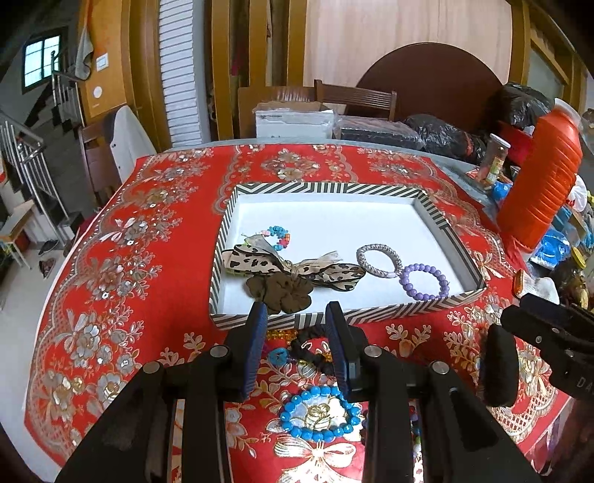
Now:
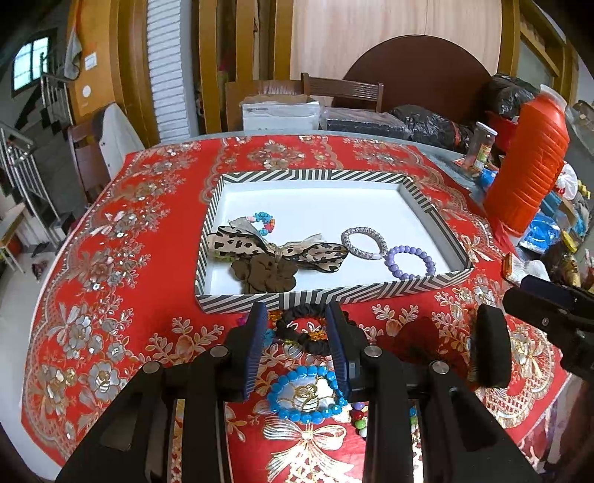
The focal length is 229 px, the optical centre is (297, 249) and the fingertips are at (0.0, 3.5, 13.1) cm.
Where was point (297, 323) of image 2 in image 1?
[311, 342]
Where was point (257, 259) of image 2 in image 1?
[273, 279]
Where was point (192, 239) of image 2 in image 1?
[205, 251]
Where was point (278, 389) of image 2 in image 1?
[291, 408]
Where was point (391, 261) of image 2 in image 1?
[405, 280]
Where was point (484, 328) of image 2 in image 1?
[493, 348]
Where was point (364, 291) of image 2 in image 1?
[380, 312]
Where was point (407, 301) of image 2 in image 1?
[420, 321]
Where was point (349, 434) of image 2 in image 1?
[359, 452]
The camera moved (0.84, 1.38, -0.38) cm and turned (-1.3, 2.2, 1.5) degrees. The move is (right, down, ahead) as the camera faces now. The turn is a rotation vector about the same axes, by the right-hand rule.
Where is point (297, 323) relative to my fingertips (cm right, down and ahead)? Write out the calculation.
Same point in image 1: (311, 342)
Lens distortion: too large to triangulate
Depth ≈ 22.0 cm
Right of the camera ≈ 0.0 cm
Down from the camera ≈ 7.3 cm
From the fingertips = (right, down, depth) − fingertips = (0.0, 7.3, 22.0) − (0.0, 3.5, 13.1) = (0.0, 3.8, 8.9) cm
If I closed now, would that point be between the fingertips? no
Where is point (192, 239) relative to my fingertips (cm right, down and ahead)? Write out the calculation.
Same point in image 1: (205, 251)
Lens distortion: small
With the camera's turn undone = (205, 251) rotated by (1.3, -2.2, -1.5) degrees = (195, 248)
Disparity in y = 248 − 239 = 9 px, too small to triangulate
Depth ≈ 29.4 cm
Right of the camera ≈ -14.5 cm
Down from the camera ≈ -1.5 cm
From the fingertips = (right, down, depth) − fingertips = (-14.5, -1.5, 29.4) − (0.0, 3.5, 13.1) = (-14.5, -5.0, 16.3) cm
If I closed now, would that point be between the fingertips? no
